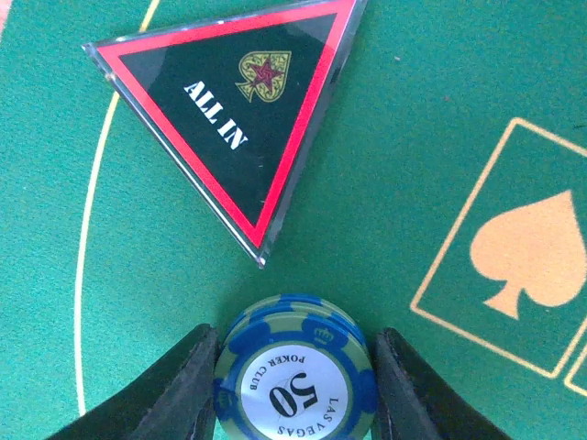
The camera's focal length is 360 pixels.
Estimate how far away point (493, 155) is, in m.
0.090
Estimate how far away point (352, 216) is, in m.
0.094
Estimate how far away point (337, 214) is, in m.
0.094
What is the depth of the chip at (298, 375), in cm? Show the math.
Actual span ~ 3.8 cm
Edges: (215, 375), (374, 375)
Span in pixels = 374 - 215 = 159 px
Distance = focal length * actual span / span in pixels = 360 * 3.8 / 159 = 8.6 cm
